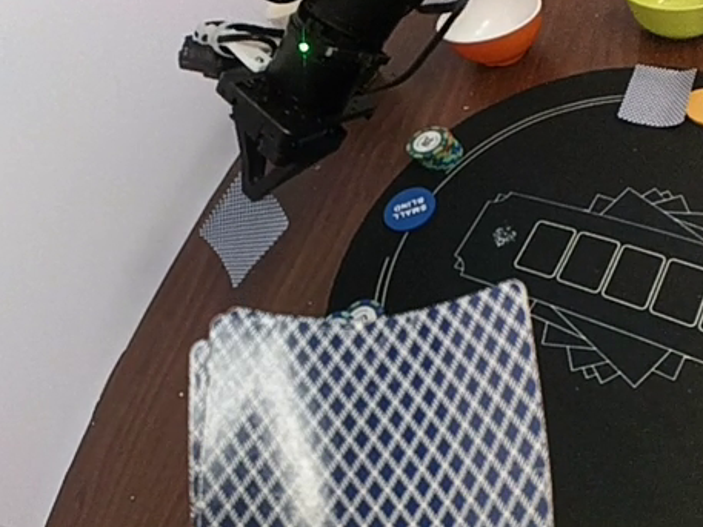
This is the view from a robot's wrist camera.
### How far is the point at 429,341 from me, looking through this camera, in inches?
3.3

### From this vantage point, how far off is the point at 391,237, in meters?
0.445

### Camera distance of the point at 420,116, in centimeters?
53.3

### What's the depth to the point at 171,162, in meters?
0.607

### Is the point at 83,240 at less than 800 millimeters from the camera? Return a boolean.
True

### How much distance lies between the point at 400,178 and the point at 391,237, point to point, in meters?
0.070

